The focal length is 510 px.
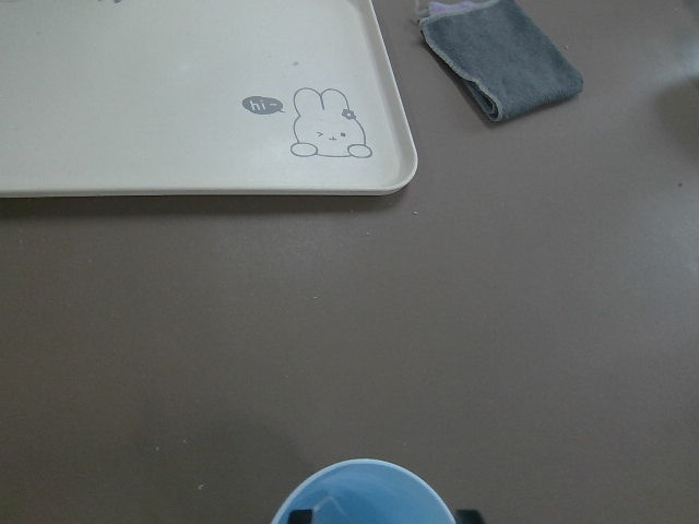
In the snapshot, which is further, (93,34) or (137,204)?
(93,34)

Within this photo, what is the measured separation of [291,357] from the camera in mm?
286

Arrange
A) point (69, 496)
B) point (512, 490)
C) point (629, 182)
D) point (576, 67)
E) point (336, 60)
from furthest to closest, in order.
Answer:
point (576, 67) > point (629, 182) > point (336, 60) > point (512, 490) > point (69, 496)

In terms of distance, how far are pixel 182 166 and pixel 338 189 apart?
99mm

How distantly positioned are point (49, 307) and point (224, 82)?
0.191 metres

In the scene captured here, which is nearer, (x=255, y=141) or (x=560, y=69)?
(x=255, y=141)

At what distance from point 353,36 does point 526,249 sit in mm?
222

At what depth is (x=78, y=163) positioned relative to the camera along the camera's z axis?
0.980ft

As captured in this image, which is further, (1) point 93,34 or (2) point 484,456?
(1) point 93,34

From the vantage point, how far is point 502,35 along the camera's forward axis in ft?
1.535

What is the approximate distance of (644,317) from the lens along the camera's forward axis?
1.237 feet

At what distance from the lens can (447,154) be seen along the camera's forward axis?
39.2 centimetres

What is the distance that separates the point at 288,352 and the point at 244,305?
0.037m

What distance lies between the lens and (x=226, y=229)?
1.016ft

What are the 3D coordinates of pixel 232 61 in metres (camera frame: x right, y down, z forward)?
(-0.086, -0.148, 0.369)

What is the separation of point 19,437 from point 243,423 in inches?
4.00

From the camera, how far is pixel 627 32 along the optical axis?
0.555 meters

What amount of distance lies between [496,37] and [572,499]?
38.3cm

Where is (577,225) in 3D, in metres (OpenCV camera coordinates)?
(0.178, -0.031, 0.399)

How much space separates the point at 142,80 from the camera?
1.112 ft

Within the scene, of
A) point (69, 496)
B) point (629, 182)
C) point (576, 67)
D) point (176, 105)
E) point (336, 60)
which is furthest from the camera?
point (576, 67)

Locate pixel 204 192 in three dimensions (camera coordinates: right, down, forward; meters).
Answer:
(-0.088, -0.044, 0.309)

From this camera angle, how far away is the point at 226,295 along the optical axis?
29.1 cm
